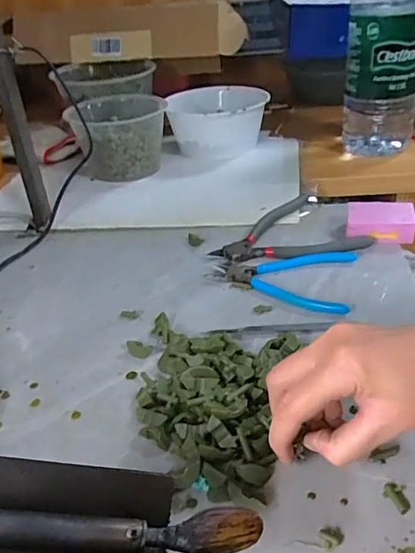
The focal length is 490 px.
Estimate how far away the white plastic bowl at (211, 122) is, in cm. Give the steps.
Edge pixels: (166, 99), (270, 99)
Physical size across the view ≈ 17.1 cm
Size in the image = 270 − 166 = 104 px
Distance from the camera = focal length × physical size / size in the image = 490 × 17.1 / 104 = 80.6 cm
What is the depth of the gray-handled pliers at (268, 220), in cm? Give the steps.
Edge pixels: (208, 256), (371, 236)
Physical size across the view ≈ 18.7 cm
Size in the image = √((371 − 208)² + (256 − 236)²) = 164 px
Distance from the camera = focal length × physical size / size in the image = 490 × 18.7 / 164 = 55.9 cm
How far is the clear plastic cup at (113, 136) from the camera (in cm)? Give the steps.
Edge pixels: (62, 115), (164, 115)
Physical size across the view ≈ 15.4 cm
Size in the image = 164 − 62 = 102 px
Distance from the camera = focal length × physical size / size in the image = 490 × 15.4 / 102 = 74.0 cm
